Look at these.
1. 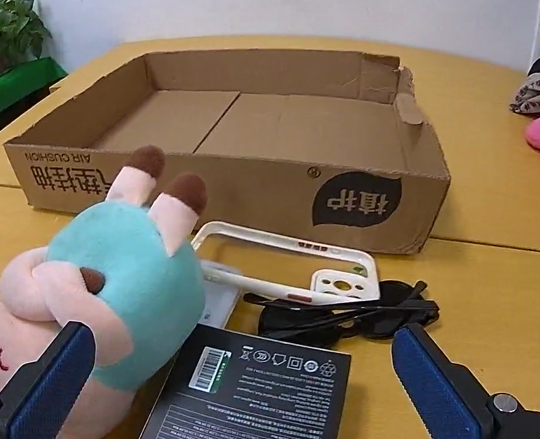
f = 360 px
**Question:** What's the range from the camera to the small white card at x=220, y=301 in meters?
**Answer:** About 0.249 metres

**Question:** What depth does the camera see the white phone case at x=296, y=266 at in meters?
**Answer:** About 0.301 metres

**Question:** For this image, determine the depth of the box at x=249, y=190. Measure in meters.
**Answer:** About 0.288 metres

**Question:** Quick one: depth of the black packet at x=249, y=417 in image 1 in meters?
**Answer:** About 0.164 metres

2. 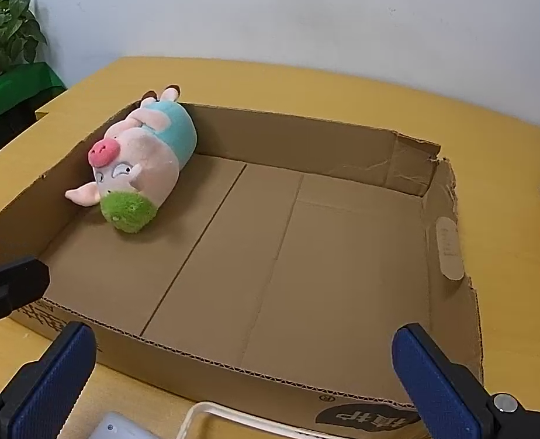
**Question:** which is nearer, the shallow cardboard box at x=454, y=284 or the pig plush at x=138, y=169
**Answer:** The shallow cardboard box

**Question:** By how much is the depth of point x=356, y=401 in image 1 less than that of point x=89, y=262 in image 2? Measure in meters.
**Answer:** 0.139 metres

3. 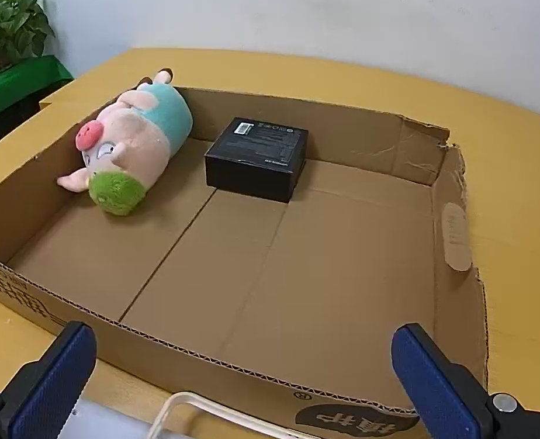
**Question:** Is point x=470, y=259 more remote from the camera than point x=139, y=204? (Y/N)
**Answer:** N

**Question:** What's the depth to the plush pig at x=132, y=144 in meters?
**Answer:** About 0.342 metres

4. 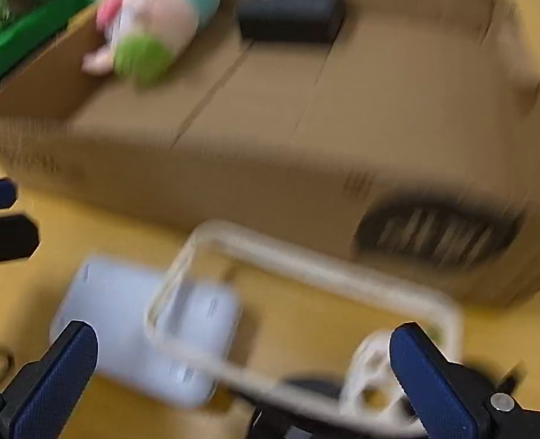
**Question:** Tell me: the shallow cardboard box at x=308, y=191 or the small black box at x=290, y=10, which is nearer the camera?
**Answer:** The shallow cardboard box

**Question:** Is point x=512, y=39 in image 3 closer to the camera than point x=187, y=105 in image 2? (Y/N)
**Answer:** N

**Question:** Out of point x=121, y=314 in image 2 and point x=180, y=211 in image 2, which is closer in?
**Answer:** Point x=121, y=314 in image 2

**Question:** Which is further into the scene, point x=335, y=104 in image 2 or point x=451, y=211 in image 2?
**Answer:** Point x=335, y=104 in image 2

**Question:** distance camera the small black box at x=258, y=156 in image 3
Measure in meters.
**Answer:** About 0.386 metres

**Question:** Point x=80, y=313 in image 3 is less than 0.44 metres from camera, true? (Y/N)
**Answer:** Y

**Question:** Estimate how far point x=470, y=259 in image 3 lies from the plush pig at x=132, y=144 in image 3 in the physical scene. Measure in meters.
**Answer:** About 0.330 metres

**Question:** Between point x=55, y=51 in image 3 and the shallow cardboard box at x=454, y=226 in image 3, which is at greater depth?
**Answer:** Point x=55, y=51 in image 3

